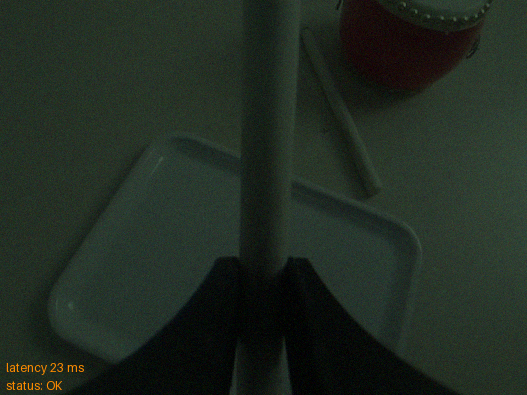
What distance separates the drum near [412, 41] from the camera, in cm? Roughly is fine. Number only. 37
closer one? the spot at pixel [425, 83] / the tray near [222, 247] tray near [222, 247]
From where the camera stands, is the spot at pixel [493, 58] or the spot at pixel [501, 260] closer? spot at pixel [501, 260]
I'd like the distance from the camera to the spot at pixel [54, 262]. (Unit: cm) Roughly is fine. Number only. 32
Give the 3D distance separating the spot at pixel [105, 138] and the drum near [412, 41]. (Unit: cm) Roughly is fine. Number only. 30
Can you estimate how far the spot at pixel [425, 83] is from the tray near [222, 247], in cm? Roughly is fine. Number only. 27
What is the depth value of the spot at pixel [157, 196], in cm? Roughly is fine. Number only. 36
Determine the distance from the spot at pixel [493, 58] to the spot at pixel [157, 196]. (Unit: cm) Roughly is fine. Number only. 42
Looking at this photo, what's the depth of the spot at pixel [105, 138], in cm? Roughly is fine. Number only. 38
